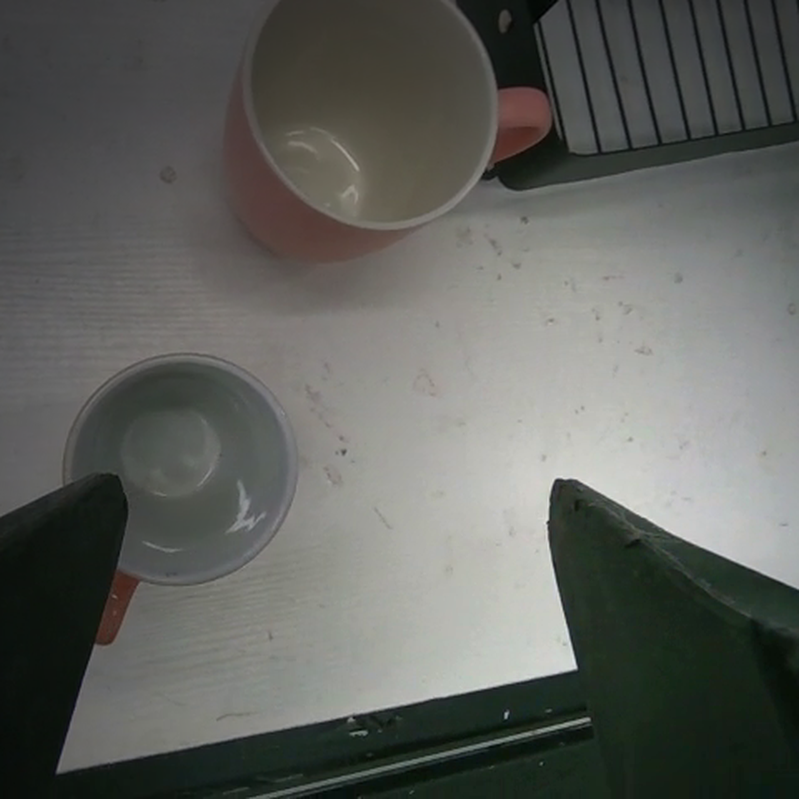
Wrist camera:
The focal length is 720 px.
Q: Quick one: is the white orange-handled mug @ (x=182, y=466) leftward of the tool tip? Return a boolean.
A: True
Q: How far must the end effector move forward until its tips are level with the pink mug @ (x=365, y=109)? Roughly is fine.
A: 188 mm.
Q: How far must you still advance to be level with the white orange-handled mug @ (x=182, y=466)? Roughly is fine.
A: 85 mm.
